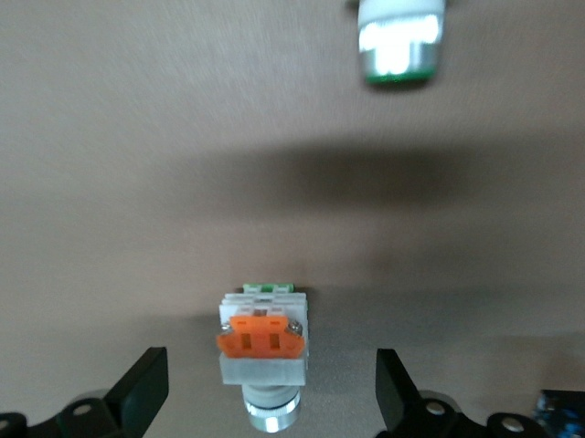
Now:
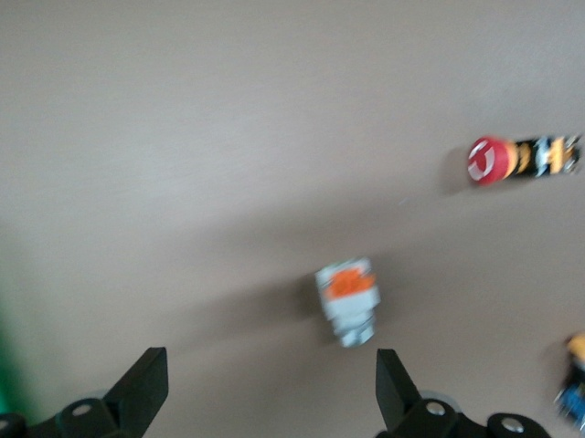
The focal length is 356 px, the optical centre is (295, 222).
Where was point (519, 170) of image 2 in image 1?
out of view
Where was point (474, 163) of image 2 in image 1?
out of view
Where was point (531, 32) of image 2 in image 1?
out of view
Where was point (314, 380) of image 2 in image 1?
[284, 182]
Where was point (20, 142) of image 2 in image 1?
out of view
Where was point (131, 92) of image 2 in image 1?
out of view
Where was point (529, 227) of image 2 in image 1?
out of view
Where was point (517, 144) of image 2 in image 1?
out of view
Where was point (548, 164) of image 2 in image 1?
out of view
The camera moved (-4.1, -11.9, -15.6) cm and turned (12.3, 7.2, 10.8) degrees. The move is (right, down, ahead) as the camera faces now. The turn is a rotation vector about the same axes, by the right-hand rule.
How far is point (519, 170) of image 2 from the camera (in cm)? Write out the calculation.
Match in image 1: out of view, so can't triangulate
Depth by eye ≈ 27.8 cm
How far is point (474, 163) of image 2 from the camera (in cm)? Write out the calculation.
Match in image 1: out of view, so can't triangulate
Depth by eye ≈ 28.8 cm
